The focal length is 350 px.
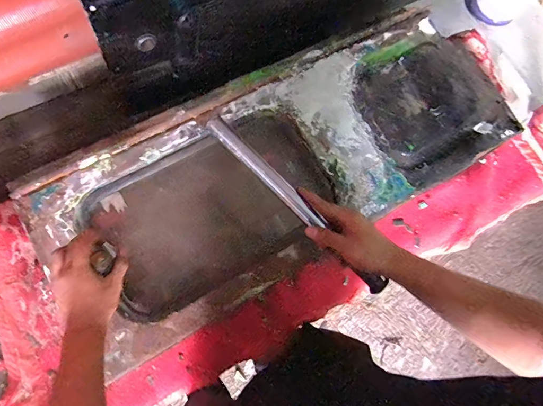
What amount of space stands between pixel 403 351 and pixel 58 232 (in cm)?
131.5

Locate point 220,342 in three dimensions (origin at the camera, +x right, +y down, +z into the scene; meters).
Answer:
(-0.098, 0.259, 0.653)

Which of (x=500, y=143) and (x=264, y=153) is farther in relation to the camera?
(x=500, y=143)

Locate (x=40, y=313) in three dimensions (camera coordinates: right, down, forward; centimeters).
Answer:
(-42.1, 20.2, 60.0)

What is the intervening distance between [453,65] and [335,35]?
0.289 meters

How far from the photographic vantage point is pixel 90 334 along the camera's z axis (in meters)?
0.425

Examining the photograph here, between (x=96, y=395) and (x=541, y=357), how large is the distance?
50.6 cm

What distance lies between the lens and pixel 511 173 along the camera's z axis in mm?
881

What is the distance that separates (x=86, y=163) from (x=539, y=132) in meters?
1.026

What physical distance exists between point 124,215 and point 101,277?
0.208m

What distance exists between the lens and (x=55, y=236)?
573 mm

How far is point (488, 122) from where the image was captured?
0.834m

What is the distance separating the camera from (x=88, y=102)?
0.709m

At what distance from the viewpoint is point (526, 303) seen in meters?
0.453

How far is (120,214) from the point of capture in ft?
2.063

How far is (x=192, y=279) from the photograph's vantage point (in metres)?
0.653

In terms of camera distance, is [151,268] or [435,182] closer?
[151,268]

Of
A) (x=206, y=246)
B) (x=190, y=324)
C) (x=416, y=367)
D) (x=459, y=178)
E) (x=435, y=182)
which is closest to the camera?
(x=190, y=324)

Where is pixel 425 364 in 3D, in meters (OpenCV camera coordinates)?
(0.573, 0.614, 1.422)

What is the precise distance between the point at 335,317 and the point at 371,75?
94.8cm

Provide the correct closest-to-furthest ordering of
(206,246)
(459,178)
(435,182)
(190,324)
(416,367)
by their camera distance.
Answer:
1. (190,324)
2. (206,246)
3. (435,182)
4. (459,178)
5. (416,367)

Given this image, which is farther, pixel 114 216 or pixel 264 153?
pixel 264 153

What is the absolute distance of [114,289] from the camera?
45.4 centimetres
